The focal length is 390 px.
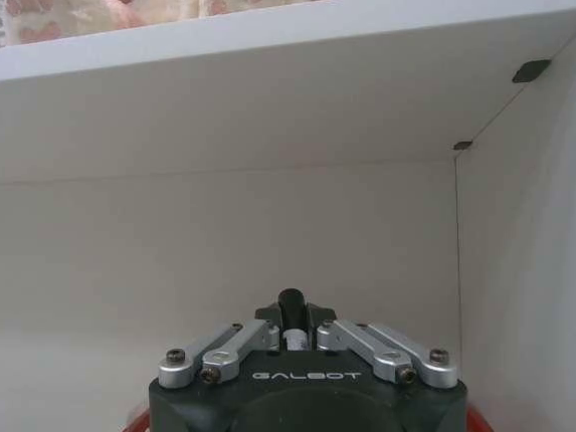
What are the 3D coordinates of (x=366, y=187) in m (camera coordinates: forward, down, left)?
(0.347, -0.025, -0.068)

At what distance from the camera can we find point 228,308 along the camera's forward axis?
36.8cm

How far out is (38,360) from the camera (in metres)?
0.403

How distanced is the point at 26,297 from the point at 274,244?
0.280 metres

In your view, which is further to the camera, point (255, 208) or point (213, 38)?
point (255, 208)

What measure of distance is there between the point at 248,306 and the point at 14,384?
0.282 metres

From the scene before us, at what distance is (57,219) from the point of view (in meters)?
0.403

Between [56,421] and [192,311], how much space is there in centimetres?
19.8

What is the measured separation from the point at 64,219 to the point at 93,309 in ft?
0.327

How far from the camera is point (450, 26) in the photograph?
14.2 centimetres

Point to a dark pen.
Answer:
(293,305)

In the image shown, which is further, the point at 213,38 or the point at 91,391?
the point at 91,391

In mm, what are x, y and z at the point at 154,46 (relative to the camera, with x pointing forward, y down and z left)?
(163, -70, 56)

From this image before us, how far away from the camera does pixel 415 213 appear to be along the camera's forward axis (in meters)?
0.339

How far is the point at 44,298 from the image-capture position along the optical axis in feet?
1.324

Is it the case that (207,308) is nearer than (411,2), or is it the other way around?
(411,2)

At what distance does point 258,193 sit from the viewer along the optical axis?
0.366 meters

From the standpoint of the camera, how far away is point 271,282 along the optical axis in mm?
361
